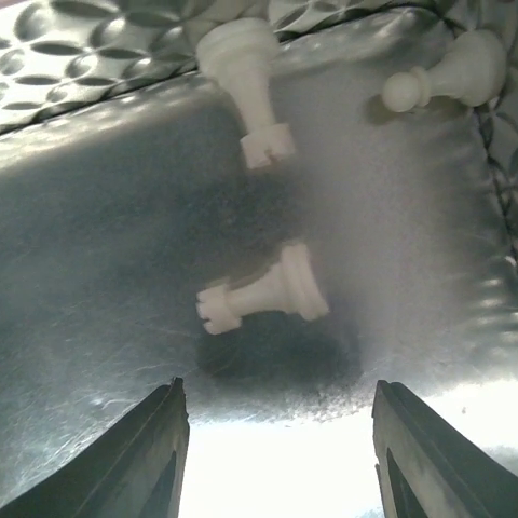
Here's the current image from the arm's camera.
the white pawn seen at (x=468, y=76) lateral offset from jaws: 4.0 cm right
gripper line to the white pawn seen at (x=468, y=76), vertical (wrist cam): 6.8 cm up
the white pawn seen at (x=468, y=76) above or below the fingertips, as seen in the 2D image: above
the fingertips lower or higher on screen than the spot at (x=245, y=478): higher
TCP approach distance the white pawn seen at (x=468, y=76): 2.8 cm
